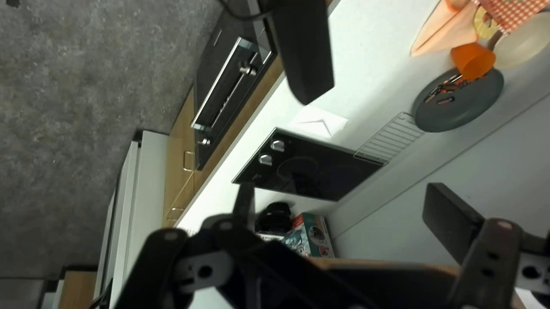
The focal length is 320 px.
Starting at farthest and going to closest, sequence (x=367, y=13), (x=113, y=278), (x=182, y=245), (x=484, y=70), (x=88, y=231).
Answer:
(x=88, y=231)
(x=113, y=278)
(x=484, y=70)
(x=367, y=13)
(x=182, y=245)

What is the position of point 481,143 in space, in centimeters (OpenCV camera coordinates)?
(62.6, -3.7, 96.2)

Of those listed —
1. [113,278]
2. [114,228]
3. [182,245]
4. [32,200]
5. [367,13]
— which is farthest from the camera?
[32,200]

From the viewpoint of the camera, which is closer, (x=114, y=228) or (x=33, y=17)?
(x=33, y=17)

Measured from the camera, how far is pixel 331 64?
25.6cm

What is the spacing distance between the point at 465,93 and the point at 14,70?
1950mm

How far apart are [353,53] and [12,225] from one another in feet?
9.62

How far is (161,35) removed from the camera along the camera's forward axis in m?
1.55

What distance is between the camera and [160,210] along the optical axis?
161.1 cm

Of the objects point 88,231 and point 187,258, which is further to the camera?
point 88,231

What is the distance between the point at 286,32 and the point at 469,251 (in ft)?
0.61

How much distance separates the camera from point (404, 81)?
0.84 metres

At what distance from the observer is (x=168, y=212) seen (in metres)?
1.51

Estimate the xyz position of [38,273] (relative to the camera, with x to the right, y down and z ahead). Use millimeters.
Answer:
(-2326, 1156, 3085)

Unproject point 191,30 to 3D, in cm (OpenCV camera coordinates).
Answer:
(-41.6, -61.6, 155.8)

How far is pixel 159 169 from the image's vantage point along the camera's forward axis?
1.79m

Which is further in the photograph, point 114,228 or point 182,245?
point 114,228

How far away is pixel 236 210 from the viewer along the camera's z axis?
0.13m

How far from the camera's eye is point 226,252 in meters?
0.10

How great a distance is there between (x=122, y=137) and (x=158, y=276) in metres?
2.10

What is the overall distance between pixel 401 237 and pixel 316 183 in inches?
13.90

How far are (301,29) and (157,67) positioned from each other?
5.303 ft

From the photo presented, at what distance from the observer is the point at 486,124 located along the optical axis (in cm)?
95.8
